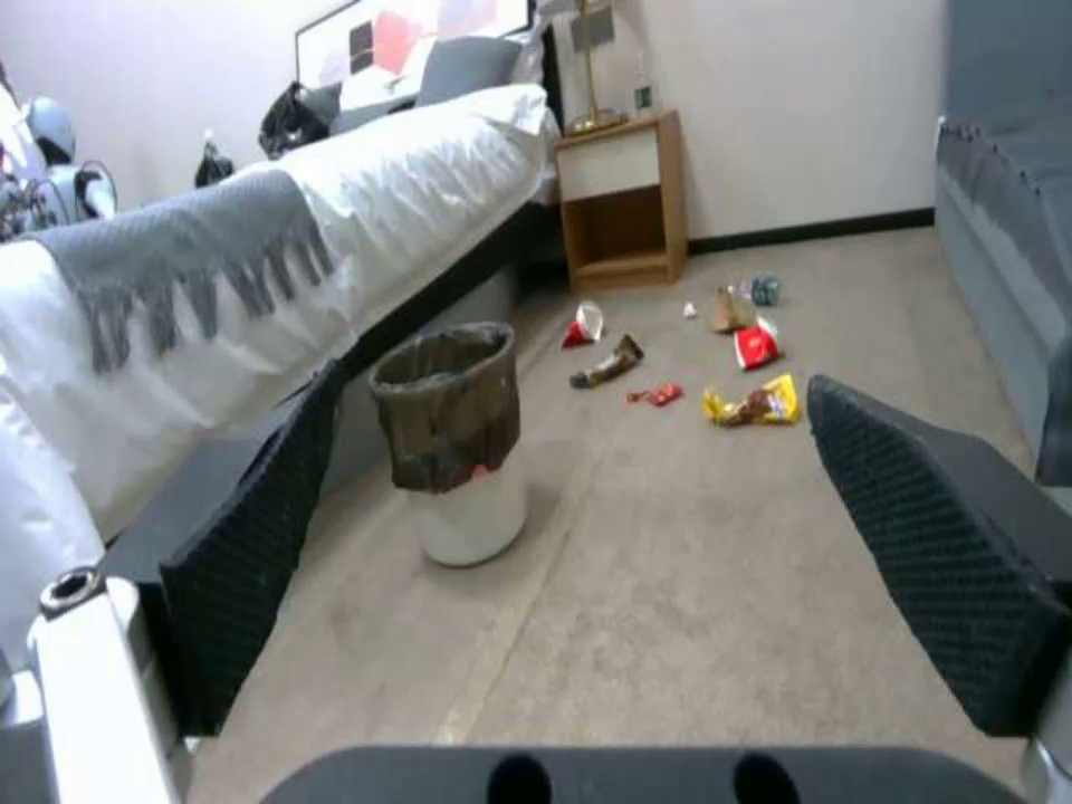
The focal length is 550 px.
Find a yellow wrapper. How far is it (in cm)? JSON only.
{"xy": [768, 405], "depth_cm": 107.1}
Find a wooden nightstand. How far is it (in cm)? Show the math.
Position in the image: (620, 174)
Opposite edges: (560, 207), (683, 197)
Span in the image = √((683 - 560)² + (207 - 197)²) = 123 px
Actual span ≈ 44.3 cm
Depth = focal length × actual span / span in the image = 550 × 44.3 / 123 = 198.1 cm
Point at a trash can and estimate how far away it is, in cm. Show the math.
Position in the image: (444, 389)
Opposite edges: (389, 451), (516, 441)
Span in the image = √((516 - 389)² + (451 - 441)²) = 127 px
Actual span ≈ 20.3 cm
Depth = focal length × actual span / span in the image = 550 × 20.3 / 127 = 87.9 cm
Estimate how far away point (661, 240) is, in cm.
210.9
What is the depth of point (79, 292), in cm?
74.1
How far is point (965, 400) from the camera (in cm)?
98.9
